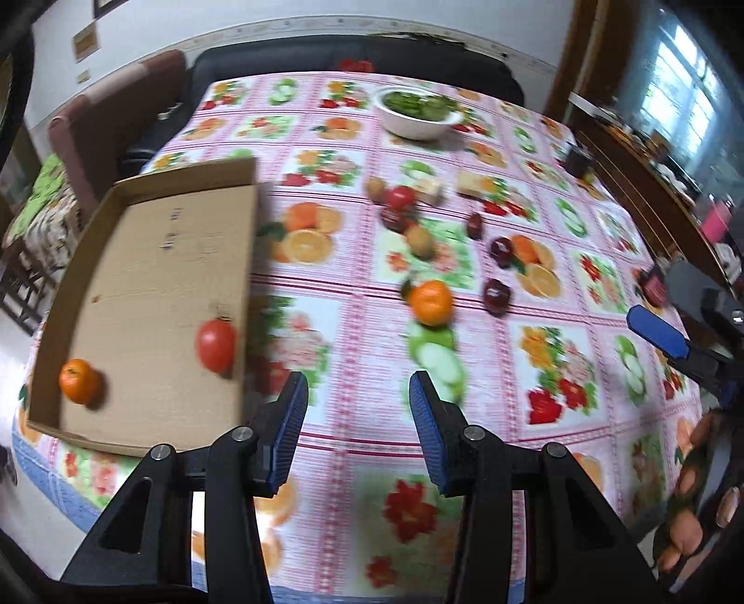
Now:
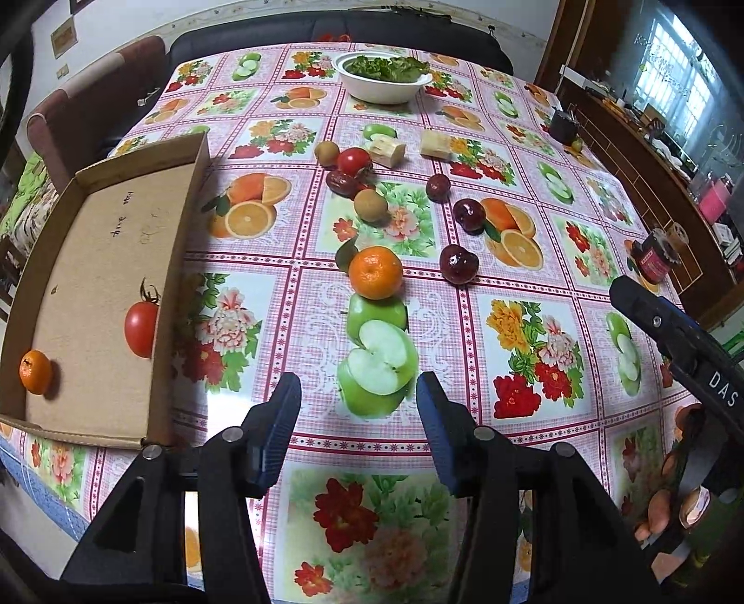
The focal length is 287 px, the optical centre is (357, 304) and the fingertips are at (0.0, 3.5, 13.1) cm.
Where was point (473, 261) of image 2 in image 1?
[507, 293]
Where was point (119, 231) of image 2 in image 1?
[171, 247]
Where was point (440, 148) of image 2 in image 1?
[473, 187]
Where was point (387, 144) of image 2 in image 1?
[428, 182]
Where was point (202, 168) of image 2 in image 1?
[257, 193]
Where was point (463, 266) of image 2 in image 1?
[501, 297]
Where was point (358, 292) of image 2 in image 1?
[418, 319]
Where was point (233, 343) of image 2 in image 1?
[305, 362]
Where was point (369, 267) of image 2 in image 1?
[428, 298]
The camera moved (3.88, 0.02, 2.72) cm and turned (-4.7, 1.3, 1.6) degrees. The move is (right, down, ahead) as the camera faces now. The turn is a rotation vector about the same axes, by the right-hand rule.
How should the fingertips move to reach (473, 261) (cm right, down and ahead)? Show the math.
Same point in image 1: (507, 293)
Lens distortion: too large to triangulate
Estimated depth ≈ 18.8 cm
Right of the camera ≈ 8.1 cm
Down from the camera ≈ -3.0 cm
From the fingertips = (right, down, depth) - fingertips = (8.1, -3.0, 18.8) - (0.0, 3.5, 13.1) = (8.1, -6.5, 5.7) cm
Between the fingers? no
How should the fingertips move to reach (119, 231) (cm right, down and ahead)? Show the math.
Same point in image 1: (171, 247)
Lens distortion: too large to triangulate
Estimated depth ≈ 19.9 cm
Right of the camera ≈ -23.0 cm
Down from the camera ≈ -7.1 cm
From the fingertips = (right, down, depth) - fingertips = (-23.0, -7.1, 19.9) - (0.0, 3.5, 13.1) = (-23.0, -10.6, 6.8) cm
Between the fingers? no
